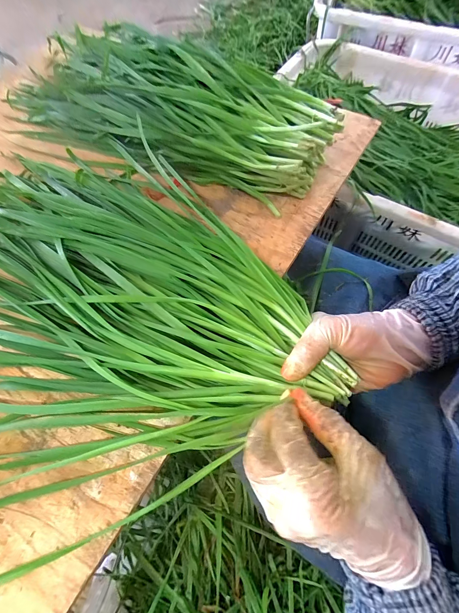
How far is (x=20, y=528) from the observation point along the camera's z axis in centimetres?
21.7

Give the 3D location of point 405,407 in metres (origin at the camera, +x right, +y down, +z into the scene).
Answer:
(0.159, 0.091, 0.245)

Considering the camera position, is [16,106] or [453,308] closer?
[453,308]

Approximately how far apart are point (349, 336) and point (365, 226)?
48.3 centimetres

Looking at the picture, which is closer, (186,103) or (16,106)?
(186,103)

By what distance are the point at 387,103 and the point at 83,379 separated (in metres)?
0.984

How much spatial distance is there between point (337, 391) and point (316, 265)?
0.777 feet

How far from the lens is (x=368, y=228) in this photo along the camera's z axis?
60.1cm

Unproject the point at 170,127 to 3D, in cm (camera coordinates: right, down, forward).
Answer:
(-7.1, -21.6, 33.5)

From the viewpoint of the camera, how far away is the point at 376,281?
1.197 feet

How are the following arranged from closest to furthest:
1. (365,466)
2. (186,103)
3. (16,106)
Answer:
(365,466) < (186,103) < (16,106)

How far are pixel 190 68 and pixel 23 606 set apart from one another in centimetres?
52.8

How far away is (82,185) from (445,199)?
0.725 m

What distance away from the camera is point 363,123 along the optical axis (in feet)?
1.257

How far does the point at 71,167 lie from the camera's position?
0.381 m

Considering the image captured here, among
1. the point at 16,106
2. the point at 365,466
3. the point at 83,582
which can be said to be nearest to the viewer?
the point at 365,466

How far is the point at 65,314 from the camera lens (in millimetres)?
263

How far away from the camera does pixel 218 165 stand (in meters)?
0.329

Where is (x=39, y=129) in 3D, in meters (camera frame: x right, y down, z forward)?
(-0.289, -0.268, 0.421)

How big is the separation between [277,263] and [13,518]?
33.1 centimetres

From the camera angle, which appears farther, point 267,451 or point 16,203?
point 16,203

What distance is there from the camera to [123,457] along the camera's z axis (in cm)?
23.5

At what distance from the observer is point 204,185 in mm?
358
